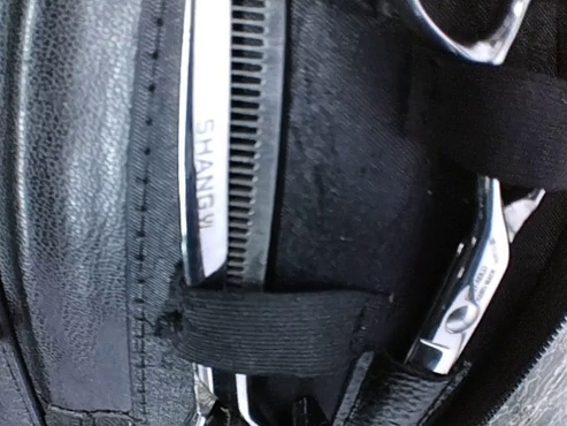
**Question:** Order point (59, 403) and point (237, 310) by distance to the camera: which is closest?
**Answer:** point (237, 310)

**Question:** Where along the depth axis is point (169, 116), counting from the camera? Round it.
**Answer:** about 0.06 meters

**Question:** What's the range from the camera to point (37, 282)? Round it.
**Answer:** about 0.07 meters

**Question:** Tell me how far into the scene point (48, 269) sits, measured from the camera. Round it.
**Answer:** about 0.07 meters

